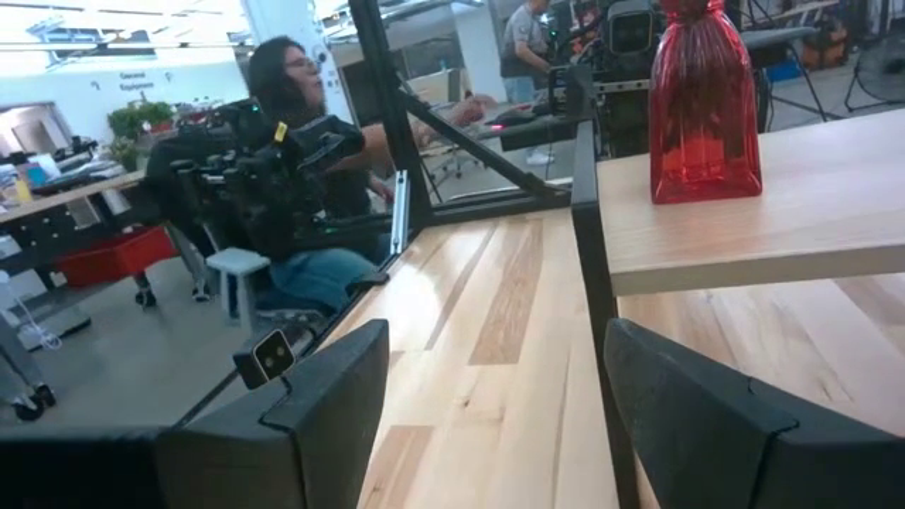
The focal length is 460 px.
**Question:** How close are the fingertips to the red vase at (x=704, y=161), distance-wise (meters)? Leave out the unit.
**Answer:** 0.185

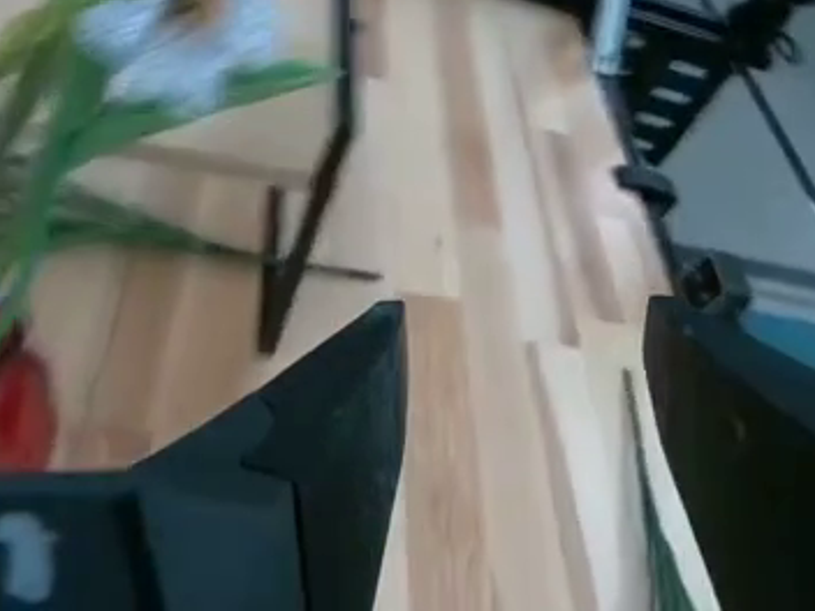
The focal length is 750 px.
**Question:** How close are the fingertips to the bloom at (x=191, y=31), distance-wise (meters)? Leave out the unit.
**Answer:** 0.168

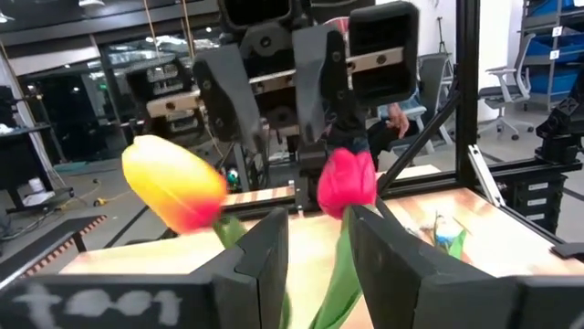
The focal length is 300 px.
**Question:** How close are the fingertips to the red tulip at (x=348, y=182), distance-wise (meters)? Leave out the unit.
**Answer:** 0.065

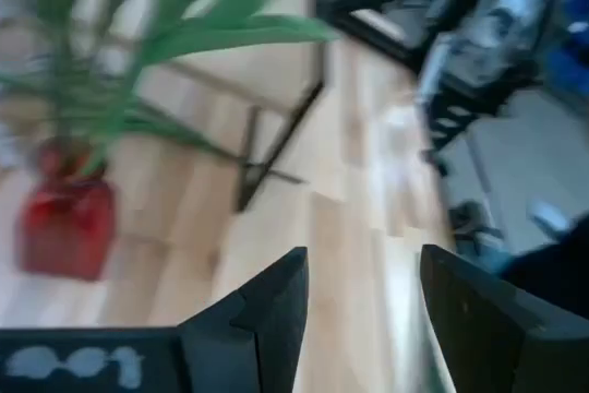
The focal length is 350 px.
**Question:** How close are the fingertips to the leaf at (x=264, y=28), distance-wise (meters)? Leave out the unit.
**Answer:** 0.135

